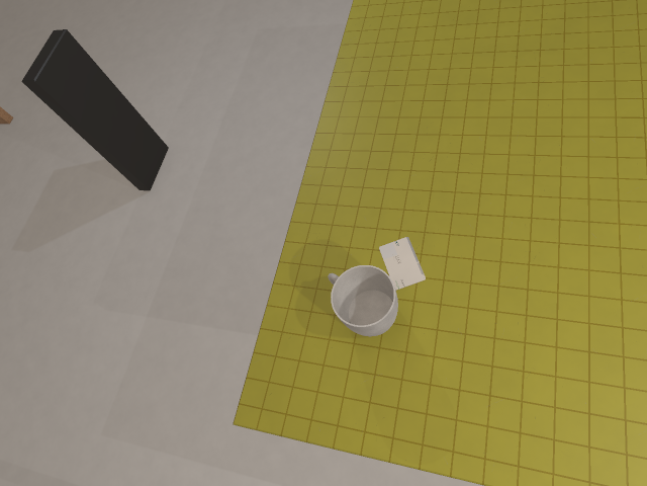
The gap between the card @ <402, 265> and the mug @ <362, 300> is 1.4 cm.
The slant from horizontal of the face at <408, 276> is 0 degrees.
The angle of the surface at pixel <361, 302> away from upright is 90 degrees.
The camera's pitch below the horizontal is 59 degrees.
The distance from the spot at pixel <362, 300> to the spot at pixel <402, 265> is 9.0 cm.
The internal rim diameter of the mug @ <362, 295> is 9.3 cm.
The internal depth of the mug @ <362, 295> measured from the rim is 7.8 cm.
